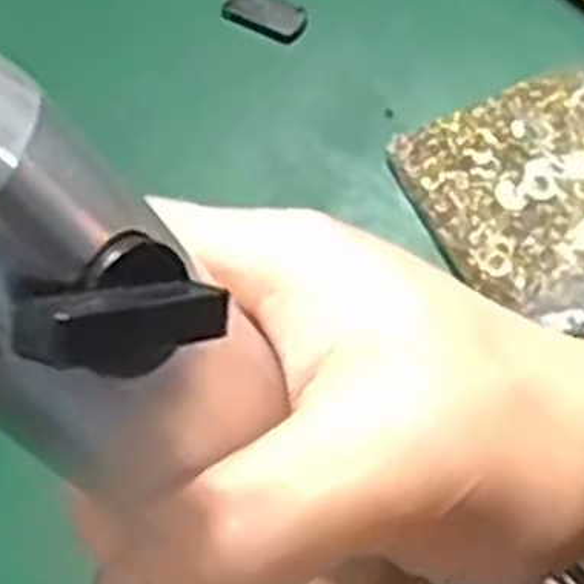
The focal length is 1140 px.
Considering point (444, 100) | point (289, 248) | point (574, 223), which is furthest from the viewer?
point (444, 100)

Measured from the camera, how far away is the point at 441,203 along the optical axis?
59.1 cm

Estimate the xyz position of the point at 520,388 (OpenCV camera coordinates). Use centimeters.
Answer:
(3.9, 1.6, 19.3)

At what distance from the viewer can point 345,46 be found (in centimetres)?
65.8

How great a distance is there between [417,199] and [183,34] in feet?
0.571

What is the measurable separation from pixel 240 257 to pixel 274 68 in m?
0.469

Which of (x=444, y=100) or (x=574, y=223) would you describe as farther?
(x=444, y=100)

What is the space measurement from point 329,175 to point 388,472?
1.531 ft

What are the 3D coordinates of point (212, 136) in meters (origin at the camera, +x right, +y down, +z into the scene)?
(-0.044, -0.087, 0.638)

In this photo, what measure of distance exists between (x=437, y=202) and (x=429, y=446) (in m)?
0.433

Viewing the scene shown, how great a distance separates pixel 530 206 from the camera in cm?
57.8

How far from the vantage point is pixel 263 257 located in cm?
20.0

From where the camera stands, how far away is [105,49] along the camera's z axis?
0.670 m

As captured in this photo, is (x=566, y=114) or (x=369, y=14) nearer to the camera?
(x=566, y=114)

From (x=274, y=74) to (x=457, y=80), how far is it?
0.344ft

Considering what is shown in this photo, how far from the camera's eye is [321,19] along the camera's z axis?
66.6cm

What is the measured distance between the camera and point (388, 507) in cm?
16.8

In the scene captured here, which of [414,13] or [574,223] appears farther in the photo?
[414,13]

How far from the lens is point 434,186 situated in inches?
23.59

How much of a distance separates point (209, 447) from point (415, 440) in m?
0.031

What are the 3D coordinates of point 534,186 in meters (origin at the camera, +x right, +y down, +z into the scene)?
(0.125, -0.055, 0.581)

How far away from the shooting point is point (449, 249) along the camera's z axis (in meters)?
0.598

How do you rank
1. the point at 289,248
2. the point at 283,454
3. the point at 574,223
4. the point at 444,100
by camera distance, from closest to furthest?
the point at 283,454
the point at 289,248
the point at 574,223
the point at 444,100
